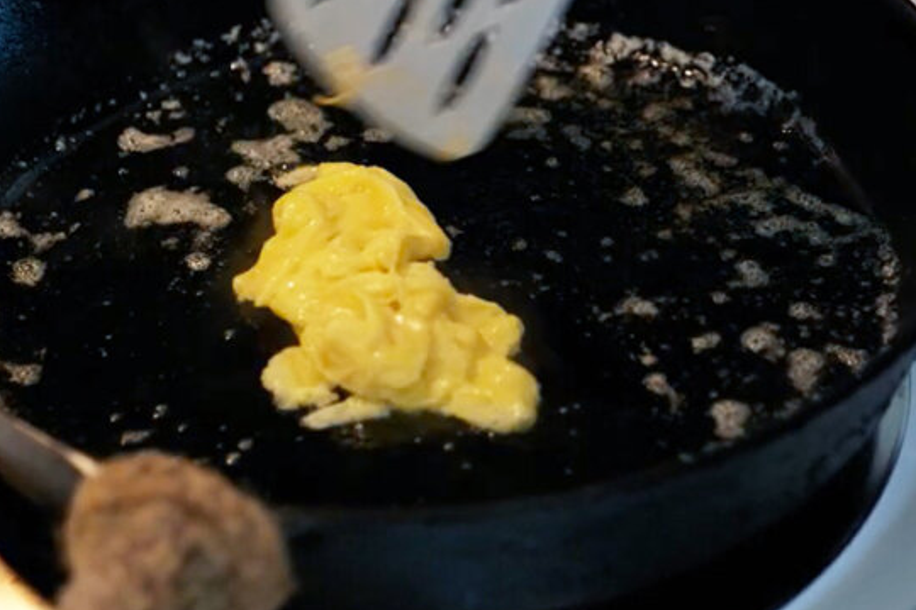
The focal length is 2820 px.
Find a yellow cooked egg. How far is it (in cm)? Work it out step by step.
Location: (380, 309)
Endpoints: (273, 209), (516, 431)
Size in pixels = sqrt((516 - 273)**2 + (431 - 209)**2) = 329 px
True size ~ 7.7 cm
Depth = focal length * true size / size in pixels = 2820 * 7.7 / 329 = 66.0 cm
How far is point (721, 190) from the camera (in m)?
0.709
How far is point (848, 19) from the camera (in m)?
0.712
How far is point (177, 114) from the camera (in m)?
0.749
